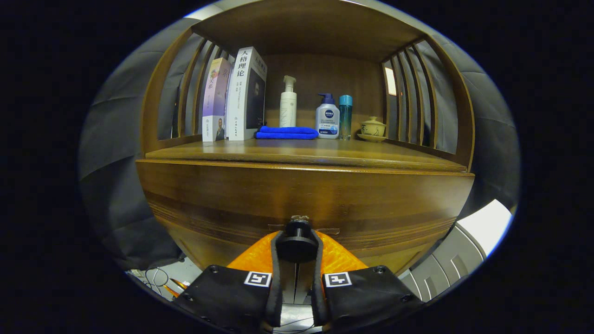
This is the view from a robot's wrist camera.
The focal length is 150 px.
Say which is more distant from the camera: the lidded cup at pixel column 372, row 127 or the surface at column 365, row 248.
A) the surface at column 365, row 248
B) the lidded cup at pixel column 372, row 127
B
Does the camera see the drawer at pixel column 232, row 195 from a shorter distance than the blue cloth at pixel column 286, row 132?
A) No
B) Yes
B
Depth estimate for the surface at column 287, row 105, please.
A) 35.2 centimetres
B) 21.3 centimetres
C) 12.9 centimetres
A
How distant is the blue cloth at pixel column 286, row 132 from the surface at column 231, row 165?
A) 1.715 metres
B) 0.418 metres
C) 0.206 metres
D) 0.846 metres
C
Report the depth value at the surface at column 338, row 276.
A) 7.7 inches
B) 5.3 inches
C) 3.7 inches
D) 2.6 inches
D
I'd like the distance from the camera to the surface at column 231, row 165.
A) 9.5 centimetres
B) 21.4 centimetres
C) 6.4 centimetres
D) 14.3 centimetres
D
